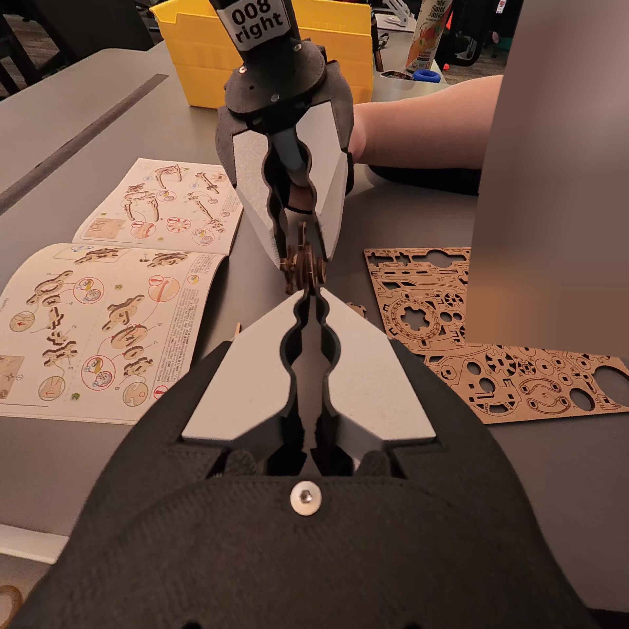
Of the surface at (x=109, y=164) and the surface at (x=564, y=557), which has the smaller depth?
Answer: the surface at (x=564, y=557)
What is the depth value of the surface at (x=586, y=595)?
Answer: roughly 13.2 centimetres
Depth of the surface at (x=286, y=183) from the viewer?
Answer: roughly 20.9 centimetres
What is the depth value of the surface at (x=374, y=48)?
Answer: roughly 68.7 centimetres
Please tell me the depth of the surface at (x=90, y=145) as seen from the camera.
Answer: roughly 33.6 centimetres
